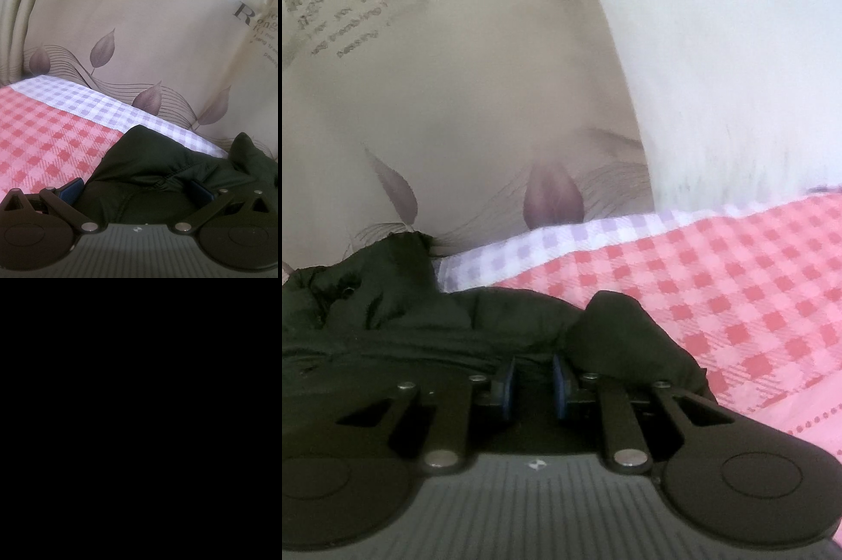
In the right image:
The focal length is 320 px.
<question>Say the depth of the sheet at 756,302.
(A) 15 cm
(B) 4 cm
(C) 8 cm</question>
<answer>A</answer>
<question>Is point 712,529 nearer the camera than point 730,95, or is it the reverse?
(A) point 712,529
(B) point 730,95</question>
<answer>A</answer>
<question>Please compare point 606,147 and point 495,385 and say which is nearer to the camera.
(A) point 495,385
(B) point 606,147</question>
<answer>A</answer>
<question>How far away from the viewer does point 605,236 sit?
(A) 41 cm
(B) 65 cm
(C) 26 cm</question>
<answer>C</answer>
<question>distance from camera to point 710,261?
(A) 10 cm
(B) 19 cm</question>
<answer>B</answer>
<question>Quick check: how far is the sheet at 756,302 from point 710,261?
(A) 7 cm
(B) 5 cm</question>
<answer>B</answer>
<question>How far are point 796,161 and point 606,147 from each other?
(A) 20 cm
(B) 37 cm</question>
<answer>A</answer>
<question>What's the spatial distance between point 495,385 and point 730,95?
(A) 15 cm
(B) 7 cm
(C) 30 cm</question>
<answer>C</answer>
